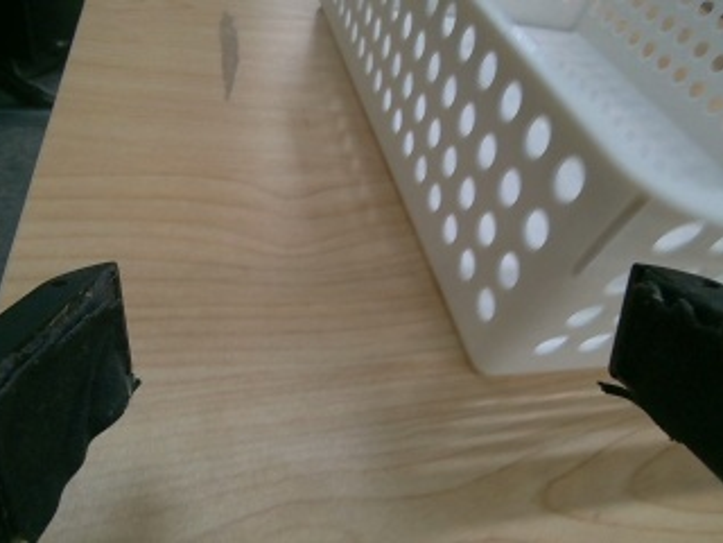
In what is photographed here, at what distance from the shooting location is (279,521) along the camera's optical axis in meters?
0.112

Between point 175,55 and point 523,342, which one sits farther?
point 175,55

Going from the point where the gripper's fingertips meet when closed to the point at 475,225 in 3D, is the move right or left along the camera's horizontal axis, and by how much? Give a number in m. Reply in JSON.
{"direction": "right", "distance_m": 0.033}

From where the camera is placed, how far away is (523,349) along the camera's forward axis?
0.139 metres

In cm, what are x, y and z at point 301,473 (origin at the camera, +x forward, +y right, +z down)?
(12.0, -1.5, 5.0)

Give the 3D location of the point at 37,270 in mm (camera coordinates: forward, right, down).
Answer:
(136, -96, 0)

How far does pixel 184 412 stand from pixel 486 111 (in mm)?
112

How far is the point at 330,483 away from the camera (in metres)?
0.121

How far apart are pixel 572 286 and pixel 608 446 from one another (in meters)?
0.062

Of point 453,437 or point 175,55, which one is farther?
point 175,55

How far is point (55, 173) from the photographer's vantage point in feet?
0.534

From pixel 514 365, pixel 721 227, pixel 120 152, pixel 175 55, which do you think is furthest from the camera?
pixel 175 55

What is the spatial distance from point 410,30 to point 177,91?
0.105 m

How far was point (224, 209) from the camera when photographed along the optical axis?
17.2 cm

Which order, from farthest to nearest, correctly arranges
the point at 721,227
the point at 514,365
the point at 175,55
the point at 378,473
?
the point at 175,55 > the point at 514,365 > the point at 378,473 > the point at 721,227

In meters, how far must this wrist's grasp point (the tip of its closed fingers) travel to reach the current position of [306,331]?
0.039

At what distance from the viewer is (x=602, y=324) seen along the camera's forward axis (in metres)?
0.132

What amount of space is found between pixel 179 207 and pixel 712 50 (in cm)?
29.9

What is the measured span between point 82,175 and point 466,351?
0.474 ft

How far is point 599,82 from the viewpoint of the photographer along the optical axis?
1.038 ft

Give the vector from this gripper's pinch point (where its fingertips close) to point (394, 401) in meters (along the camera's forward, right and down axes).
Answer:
(0.026, 0.009, 0.029)

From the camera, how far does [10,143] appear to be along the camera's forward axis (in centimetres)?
105.6

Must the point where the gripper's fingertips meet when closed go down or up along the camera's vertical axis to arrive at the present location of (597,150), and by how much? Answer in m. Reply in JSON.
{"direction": "up", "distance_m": 0.031}

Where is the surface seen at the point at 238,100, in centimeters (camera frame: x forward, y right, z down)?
(21.7, -5.6, -7.7)

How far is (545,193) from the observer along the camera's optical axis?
0.115 m

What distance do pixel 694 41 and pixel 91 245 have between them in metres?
0.334

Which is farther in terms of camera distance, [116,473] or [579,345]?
[579,345]
